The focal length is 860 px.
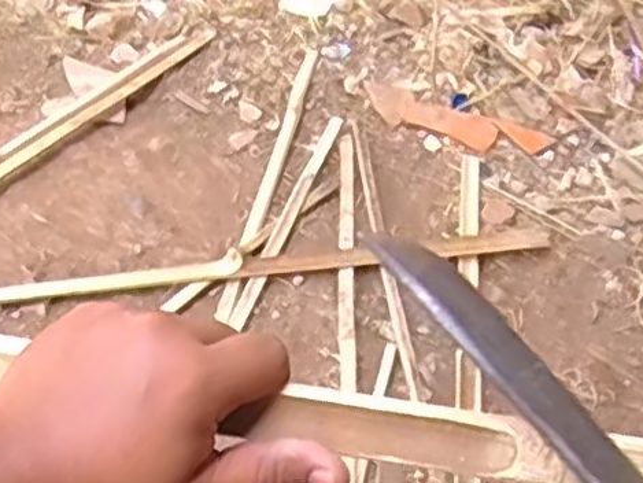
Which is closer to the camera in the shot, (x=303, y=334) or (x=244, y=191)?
(x=303, y=334)

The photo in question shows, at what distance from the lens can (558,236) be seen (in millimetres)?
1235

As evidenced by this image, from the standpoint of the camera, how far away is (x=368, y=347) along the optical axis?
40.66 inches

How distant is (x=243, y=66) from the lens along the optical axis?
1.510m

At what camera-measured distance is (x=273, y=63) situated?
1521 millimetres

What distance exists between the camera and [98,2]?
1637 mm

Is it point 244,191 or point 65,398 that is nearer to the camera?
point 65,398

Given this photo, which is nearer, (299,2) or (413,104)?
(413,104)

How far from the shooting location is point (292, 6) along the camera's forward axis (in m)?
1.649

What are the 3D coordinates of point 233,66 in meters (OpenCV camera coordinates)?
(-0.153, -0.305, 1.505)

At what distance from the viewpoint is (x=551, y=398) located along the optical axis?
327mm

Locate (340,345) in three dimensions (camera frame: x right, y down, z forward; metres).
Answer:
(0.023, 0.123, 1.028)

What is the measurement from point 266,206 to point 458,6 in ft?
2.105

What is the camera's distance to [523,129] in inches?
55.20

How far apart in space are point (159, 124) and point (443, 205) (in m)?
0.472

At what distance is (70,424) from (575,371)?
856 millimetres

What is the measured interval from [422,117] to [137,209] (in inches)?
19.75

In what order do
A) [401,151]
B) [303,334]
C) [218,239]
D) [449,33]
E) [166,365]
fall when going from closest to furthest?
[166,365] → [303,334] → [218,239] → [401,151] → [449,33]

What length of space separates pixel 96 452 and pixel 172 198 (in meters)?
0.938

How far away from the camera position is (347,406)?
352mm

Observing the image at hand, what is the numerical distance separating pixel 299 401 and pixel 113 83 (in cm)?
117.0

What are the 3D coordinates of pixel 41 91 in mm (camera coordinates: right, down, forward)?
(-468, -252, 1430)

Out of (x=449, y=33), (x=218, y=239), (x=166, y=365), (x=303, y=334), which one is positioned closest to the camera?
(x=166, y=365)
